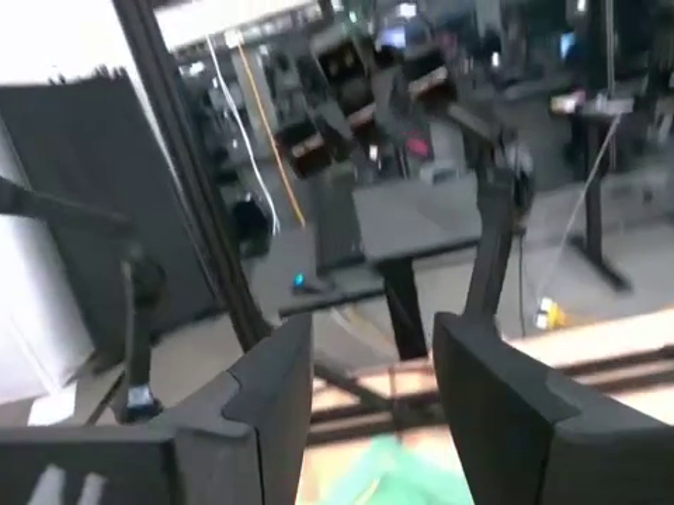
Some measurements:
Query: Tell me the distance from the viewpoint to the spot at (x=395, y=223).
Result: 1.35m
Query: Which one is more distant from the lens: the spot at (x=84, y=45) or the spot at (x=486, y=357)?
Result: the spot at (x=84, y=45)
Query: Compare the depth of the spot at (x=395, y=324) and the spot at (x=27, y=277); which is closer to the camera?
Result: the spot at (x=395, y=324)
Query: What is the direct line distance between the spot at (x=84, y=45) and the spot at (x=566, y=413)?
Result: 3.92m
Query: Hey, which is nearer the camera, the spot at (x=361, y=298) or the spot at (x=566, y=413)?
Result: the spot at (x=566, y=413)
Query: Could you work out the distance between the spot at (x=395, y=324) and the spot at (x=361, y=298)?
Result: 0.14m
